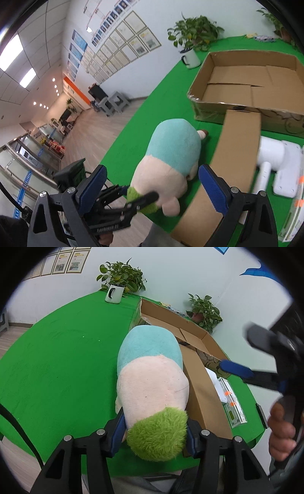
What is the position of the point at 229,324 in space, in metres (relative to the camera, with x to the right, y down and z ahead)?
(0.765, -0.548, 0.912)

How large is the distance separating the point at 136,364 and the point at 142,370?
0.033ft

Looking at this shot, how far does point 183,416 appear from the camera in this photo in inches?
3.56

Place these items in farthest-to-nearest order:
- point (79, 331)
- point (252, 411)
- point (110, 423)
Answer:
point (252, 411)
point (79, 331)
point (110, 423)

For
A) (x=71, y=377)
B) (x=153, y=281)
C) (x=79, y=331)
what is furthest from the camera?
(x=153, y=281)

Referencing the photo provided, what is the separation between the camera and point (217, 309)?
101.4cm

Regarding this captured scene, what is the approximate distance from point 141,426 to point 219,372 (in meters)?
0.396

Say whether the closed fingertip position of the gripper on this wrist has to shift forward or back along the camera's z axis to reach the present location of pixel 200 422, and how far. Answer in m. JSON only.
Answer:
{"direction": "forward", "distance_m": 0.028}

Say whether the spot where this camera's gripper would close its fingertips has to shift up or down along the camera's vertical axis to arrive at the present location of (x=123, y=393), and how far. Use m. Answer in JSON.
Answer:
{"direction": "up", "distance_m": 0.021}

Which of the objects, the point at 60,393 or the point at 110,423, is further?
the point at 60,393

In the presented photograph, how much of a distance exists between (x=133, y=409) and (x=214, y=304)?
5.304 feet

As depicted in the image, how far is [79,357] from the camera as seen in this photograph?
20.8cm

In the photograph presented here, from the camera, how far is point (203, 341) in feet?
2.103

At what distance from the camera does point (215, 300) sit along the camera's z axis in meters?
1.073

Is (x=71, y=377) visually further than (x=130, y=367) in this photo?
Yes

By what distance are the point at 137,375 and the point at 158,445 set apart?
0.064 m

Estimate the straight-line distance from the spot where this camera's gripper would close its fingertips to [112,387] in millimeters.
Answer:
103

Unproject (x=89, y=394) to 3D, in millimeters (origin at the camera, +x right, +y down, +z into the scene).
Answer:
(-105, 27, 171)

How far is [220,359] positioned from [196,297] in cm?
104.4

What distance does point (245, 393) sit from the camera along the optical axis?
0.539 meters

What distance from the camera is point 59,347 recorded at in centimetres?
19.5

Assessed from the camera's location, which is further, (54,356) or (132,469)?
(54,356)

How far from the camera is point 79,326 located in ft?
0.886

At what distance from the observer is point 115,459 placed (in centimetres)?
12.7

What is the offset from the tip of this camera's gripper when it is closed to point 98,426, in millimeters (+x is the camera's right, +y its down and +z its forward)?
(-80, 35, 16)

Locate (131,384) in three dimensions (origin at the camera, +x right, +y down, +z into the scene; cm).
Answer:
(-2.0, 0.5, 10.6)

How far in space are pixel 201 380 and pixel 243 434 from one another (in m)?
0.296
